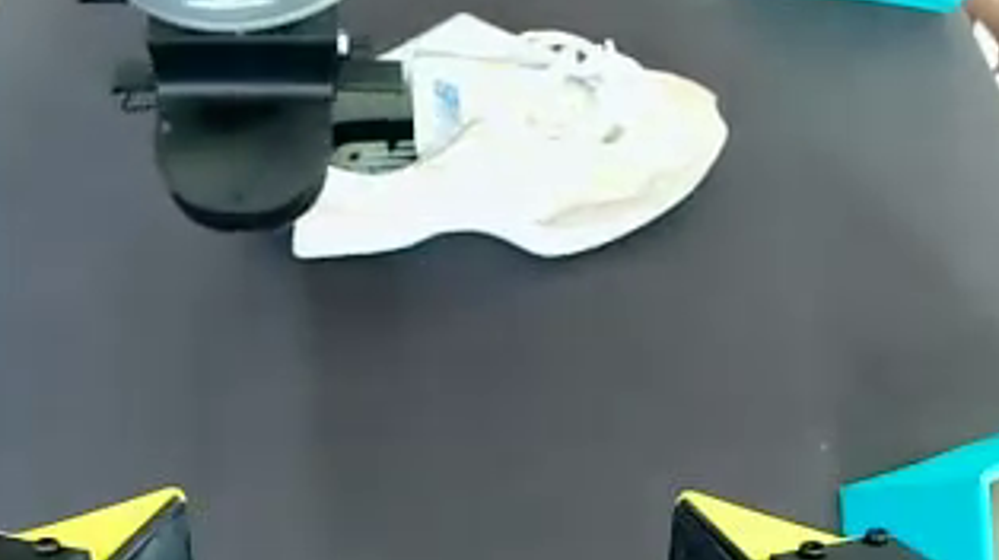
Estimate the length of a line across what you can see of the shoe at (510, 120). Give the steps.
True size ≈ 12.3 cm
Endpoints: (510, 36), (510, 243)
Apparent size = 243 − 36 = 207 px
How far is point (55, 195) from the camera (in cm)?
42.8
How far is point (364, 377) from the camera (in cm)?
39.3
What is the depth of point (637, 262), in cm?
41.9
